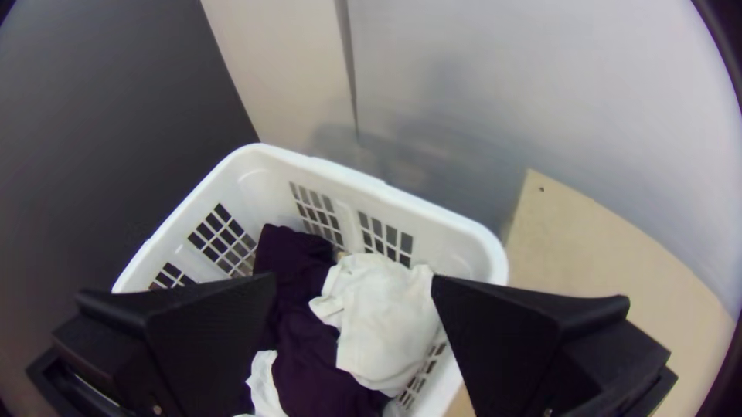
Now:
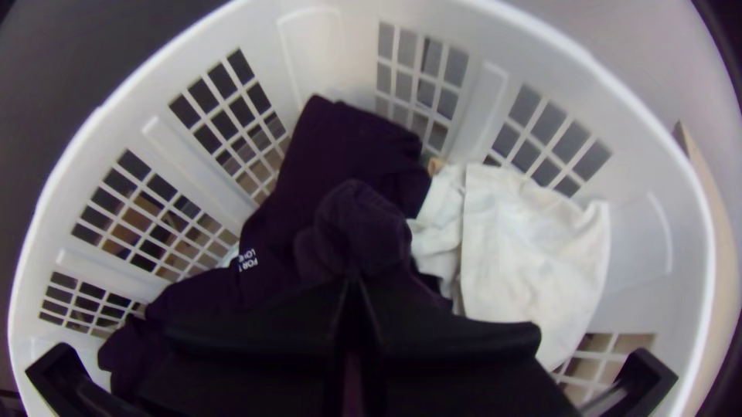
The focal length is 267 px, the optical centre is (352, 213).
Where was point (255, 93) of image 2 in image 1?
[233, 225]
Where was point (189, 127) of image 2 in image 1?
[200, 248]
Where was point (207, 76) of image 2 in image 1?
[205, 220]
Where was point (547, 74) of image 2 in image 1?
[363, 203]
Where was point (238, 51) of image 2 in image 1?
[219, 204]
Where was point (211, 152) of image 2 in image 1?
[214, 261]
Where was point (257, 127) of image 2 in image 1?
[238, 244]
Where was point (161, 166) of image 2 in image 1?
[187, 270]
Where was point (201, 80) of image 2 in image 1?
[202, 223]
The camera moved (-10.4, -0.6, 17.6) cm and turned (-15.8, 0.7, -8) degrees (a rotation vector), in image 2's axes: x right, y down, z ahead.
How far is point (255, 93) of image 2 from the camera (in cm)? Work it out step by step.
In image 1: (233, 225)
Lens distortion: too large to triangulate
Estimated depth ≈ 22.3 cm
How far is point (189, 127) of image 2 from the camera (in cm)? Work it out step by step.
In image 1: (200, 248)
Lens distortion: too large to triangulate
Estimated depth ≈ 19.4 cm
